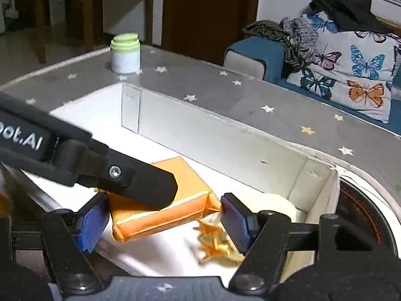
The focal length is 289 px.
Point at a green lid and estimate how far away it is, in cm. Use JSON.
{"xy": [125, 42], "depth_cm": 56.1}
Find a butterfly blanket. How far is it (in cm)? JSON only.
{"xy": [353, 70], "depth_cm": 124.4}
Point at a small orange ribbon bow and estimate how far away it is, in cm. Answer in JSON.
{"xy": [214, 242], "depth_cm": 20.6}
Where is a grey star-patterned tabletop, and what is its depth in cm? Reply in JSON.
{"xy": [261, 109], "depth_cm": 48.2}
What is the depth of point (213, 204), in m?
0.137
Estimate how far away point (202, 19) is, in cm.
235.7
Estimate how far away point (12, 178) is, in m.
0.230
